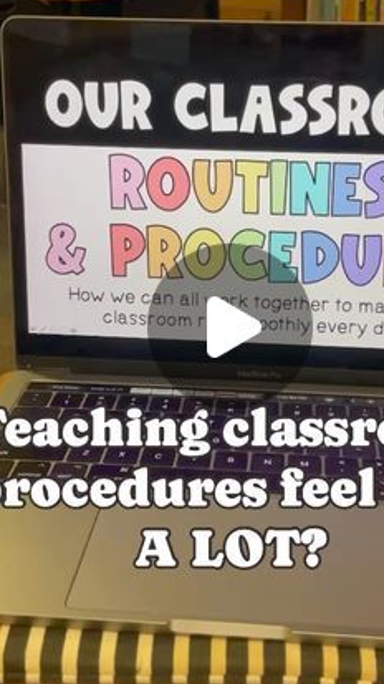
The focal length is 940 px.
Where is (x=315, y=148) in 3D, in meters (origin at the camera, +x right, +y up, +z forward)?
(0.09, 0.15, 0.72)

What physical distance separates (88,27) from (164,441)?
1.05 feet

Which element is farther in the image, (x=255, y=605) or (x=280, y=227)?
(x=280, y=227)

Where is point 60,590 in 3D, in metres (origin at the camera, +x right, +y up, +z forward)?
(-0.07, -0.14, 0.54)

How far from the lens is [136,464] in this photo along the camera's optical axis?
644 millimetres

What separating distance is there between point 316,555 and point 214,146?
331mm

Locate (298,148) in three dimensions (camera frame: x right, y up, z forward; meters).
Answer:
(0.08, 0.15, 0.72)

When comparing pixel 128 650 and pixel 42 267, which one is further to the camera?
pixel 42 267

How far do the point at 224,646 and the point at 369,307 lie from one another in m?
0.33

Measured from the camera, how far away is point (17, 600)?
1.75ft

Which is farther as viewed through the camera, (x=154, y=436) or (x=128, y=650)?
(x=154, y=436)

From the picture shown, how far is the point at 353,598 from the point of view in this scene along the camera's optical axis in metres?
0.53

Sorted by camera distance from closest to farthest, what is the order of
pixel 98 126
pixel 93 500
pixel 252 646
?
pixel 252 646 → pixel 93 500 → pixel 98 126

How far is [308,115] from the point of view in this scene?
717mm

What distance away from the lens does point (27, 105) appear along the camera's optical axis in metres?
0.73

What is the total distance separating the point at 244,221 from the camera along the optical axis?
74 cm

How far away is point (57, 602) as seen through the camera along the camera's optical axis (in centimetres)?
53

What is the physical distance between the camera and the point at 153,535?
58cm

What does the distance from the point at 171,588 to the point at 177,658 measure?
44 mm

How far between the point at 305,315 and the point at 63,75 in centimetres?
27

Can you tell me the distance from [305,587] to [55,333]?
1.06 feet

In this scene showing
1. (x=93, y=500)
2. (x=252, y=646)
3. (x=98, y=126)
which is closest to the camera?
(x=252, y=646)

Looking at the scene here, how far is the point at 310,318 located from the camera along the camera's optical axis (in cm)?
75
